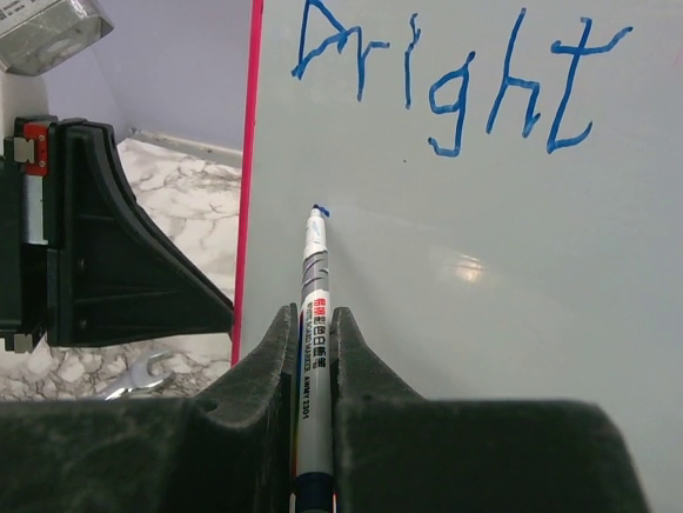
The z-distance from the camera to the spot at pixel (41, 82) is 0.193 metres.
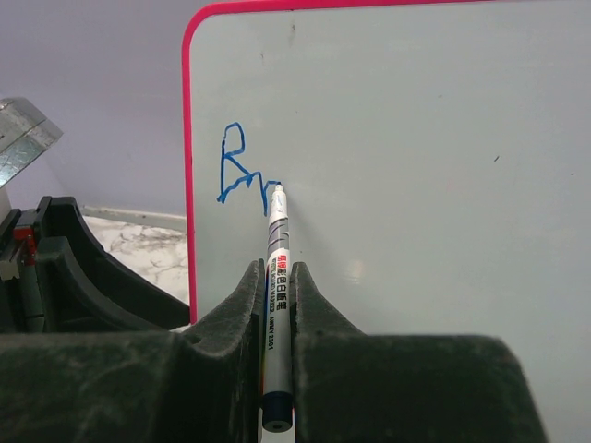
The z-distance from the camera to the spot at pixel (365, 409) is 0.031 metres.
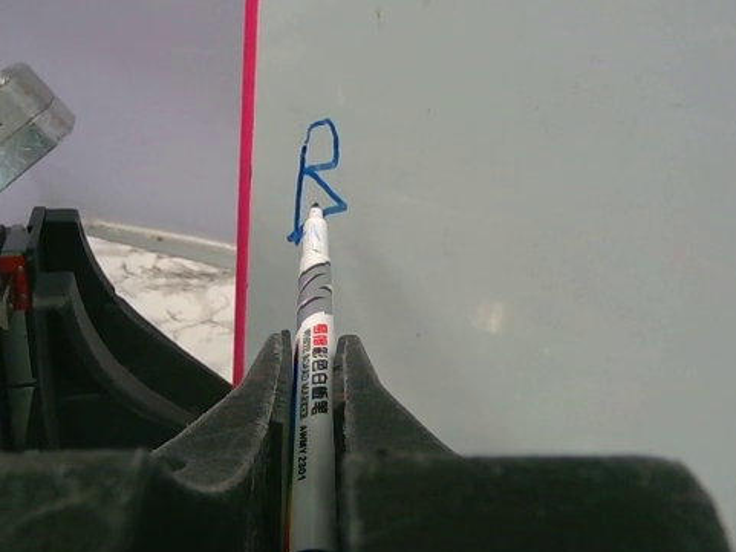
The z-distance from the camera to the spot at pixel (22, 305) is 0.183 metres.
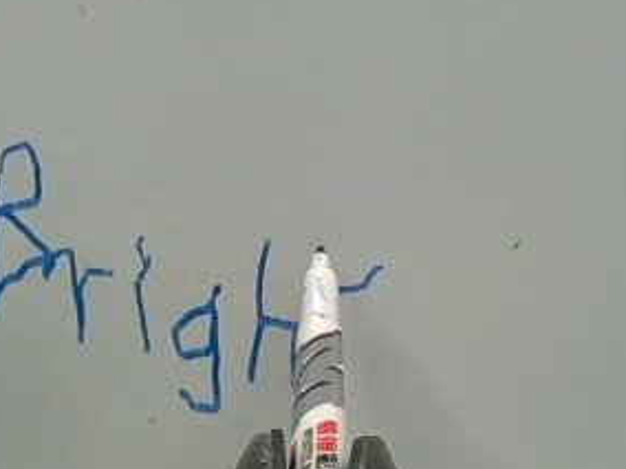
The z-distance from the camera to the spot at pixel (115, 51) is 0.235 metres.
